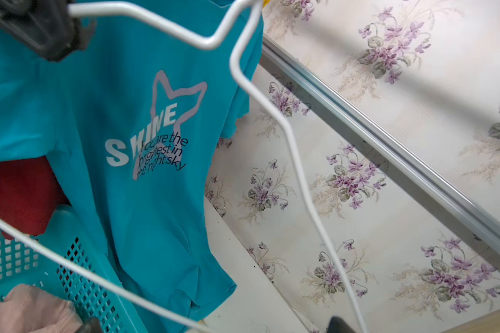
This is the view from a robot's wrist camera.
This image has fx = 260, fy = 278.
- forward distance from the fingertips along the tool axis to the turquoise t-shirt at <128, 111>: 23.1 centimeters.
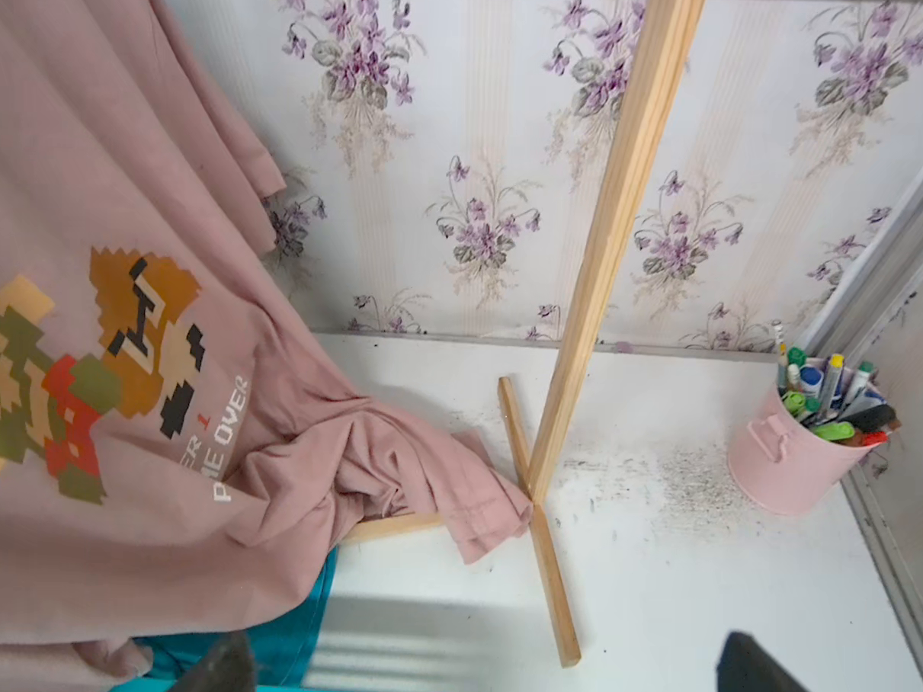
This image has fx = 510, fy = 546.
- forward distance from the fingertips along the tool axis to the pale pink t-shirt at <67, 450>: 14.9 centimeters.
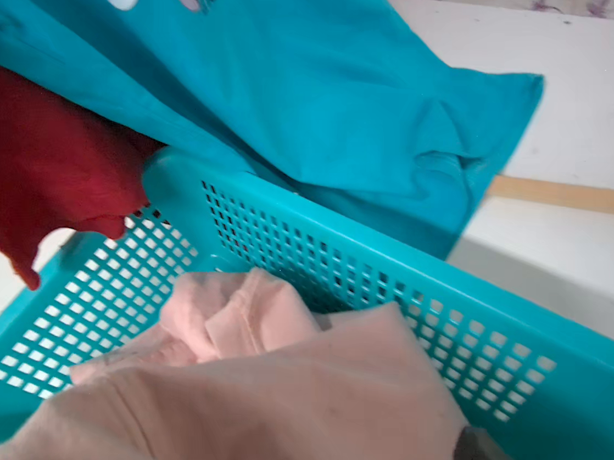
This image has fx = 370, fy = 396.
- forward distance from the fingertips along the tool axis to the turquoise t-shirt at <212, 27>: 22.3 centimeters.
